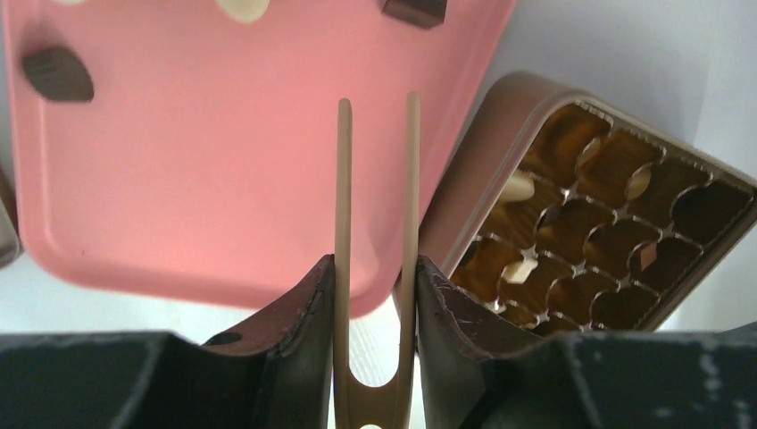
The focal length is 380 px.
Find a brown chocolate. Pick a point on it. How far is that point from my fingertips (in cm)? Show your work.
Where the fingertips would meet: pixel (376, 261), depth ≈ 14.9 cm
Brown chocolate: pixel (56, 73), depth ≈ 17.2 cm
Ahead = object depth − fingertip depth = 17.2 − 14.9 = 2.3 cm
Right of the fingertips ≈ -14.5 cm
Down from the fingertips ≈ -8.2 cm
Total distance = √(ahead² + right² + down²) = √(2.3² + (-14.5)² + (-8.2)²) = 16.8 cm
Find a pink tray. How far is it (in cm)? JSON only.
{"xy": [177, 173], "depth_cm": 22.0}
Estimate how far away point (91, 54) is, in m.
0.185
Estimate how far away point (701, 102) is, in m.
0.260
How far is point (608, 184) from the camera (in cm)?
24.0
